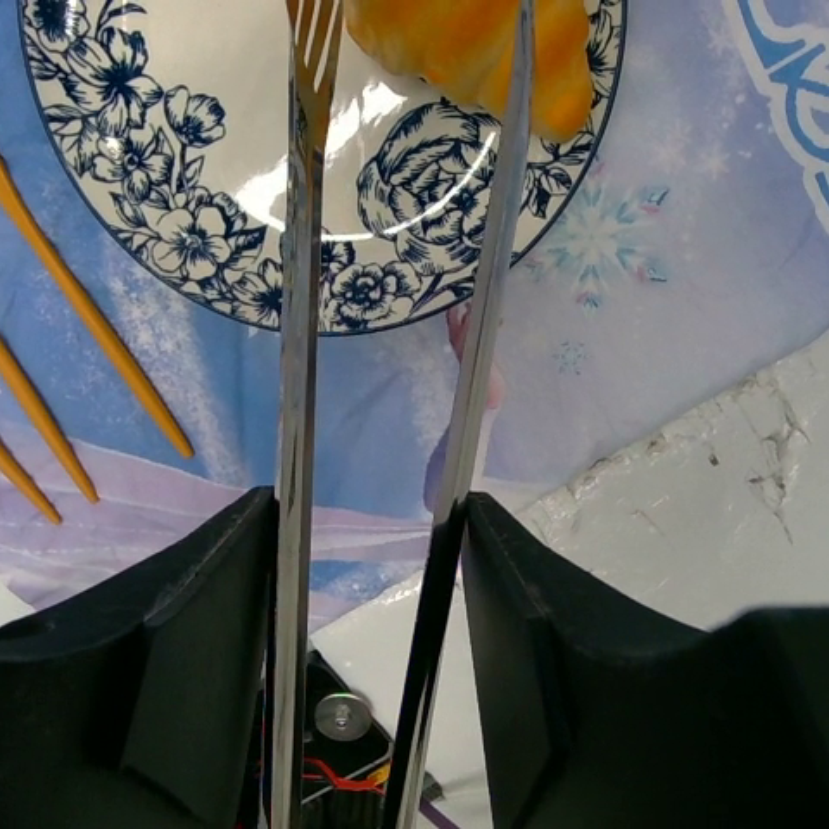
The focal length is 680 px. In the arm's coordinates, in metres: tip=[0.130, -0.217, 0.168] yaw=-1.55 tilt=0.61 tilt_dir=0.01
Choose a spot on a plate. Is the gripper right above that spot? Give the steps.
Plate: pixel (159, 95)
Spot straight below the gripper: (382, 370)
Gap right in the picture ≈ -0.087 m
Gap up in the picture ≈ 0.110 m
Picture right, in the arm's axes = (cos(yaw), sin(yaw)) = (cos(-1.55), sin(-1.55)) = (0.021, -1.000)
Picture up, in the arm's axes = (-sin(yaw), cos(yaw)) = (1.000, 0.021)
Move = gap right * picture right + gap up * picture up = -0.087 * (0.021, -1.000) + 0.110 * (1.000, 0.021) = (0.108, 0.089) m
Goal = tip + move = (0.130, -0.217) + (0.108, 0.089) = (0.238, -0.128) m
Length of the move = sqrt(0.108^2 + 0.089^2) = 0.140 m
Lined up (within 0.02 m)? 0.140 >= 0.02, so no
